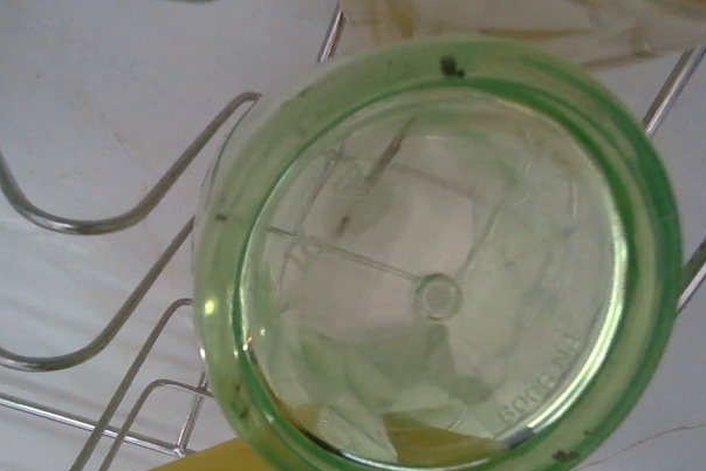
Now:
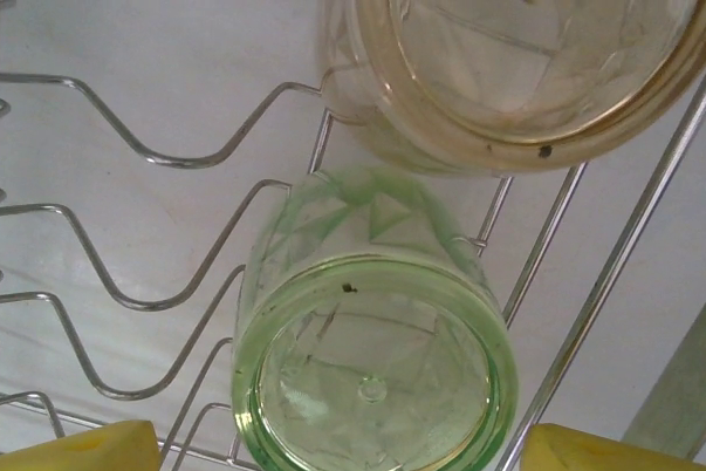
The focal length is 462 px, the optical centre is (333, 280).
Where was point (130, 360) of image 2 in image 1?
[58, 322]
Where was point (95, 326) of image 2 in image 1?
[13, 277]
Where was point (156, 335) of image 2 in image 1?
[93, 292]
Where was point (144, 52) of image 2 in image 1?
out of view
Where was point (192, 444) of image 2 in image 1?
[133, 429]
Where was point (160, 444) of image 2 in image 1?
[90, 427]
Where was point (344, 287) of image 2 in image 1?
moved
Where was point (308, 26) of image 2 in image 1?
out of view
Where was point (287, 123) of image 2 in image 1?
[278, 31]
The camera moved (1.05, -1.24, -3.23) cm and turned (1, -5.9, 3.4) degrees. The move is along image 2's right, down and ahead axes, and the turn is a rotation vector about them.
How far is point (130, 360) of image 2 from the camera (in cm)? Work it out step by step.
Same point in image 1: (58, 322)
Lens distortion: small
Without the rotation = (58, 322) rotated by (-1, 5.9, -3.4) degrees = (121, 342)
Parallax in y = 342 - 360 = -18 px
Pixels from centre = 342 - 280 = 62 px
Depth = (focal length * move down - pixels from centre * move ahead) / parallax = (462 * (-1.24) - 62 * (-3.23)) / (-18) = (-572.88 - (-200.26)) / (-18) = -372.62 / (-18) = 20.7 cm
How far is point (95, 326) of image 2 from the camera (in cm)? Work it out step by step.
Same point in image 1: (13, 277)
Lens distortion: small
Without the rotation = (13, 277) rotated by (-1, 5.9, -3.4) degrees = (79, 301)
Parallax in y = 301 - 326 = -25 px
Pixels from centre = 301 - 280 = 21 px
Depth = (focal length * move down - pixels from centre * move ahead) / parallax = (462 * (-1.24) - 21 * (-3.23)) / (-25) = (-572.88 - (-67.83)) / (-25) = -505.05 / (-25) = 20.2 cm
